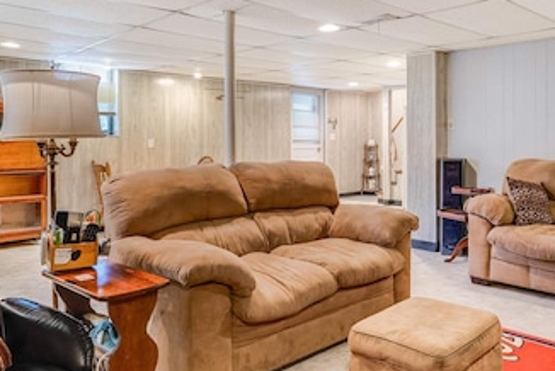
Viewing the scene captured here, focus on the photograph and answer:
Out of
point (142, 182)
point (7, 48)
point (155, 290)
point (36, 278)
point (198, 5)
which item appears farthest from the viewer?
point (7, 48)

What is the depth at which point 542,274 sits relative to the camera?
12.4 feet

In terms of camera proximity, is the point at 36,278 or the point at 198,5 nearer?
the point at 198,5

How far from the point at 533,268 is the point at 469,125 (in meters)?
1.98

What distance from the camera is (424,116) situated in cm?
545

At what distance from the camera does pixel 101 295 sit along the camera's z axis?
2099 mm

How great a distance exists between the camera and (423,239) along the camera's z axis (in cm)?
557

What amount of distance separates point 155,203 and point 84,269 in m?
0.62

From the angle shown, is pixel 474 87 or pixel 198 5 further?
pixel 474 87

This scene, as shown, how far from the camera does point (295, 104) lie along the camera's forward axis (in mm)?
9377

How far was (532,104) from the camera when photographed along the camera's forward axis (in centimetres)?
478

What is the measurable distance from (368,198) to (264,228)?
6636mm

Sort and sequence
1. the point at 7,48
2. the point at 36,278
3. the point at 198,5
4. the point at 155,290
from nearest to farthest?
1. the point at 155,290
2. the point at 198,5
3. the point at 36,278
4. the point at 7,48

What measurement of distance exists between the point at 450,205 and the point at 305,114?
4688 millimetres

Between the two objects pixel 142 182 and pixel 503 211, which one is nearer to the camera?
pixel 142 182

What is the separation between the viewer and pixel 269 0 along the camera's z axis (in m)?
3.44

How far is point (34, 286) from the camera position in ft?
14.5

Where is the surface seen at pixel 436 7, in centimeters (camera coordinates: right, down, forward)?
(117, -131, 349)

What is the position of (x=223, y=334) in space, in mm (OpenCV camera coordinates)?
(-238, 687, 2470)

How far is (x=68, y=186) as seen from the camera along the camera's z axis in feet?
23.1

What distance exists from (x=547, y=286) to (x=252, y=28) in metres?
3.18

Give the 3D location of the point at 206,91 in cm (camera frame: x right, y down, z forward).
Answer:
(-112, -156, 819)

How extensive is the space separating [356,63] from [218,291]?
460 cm
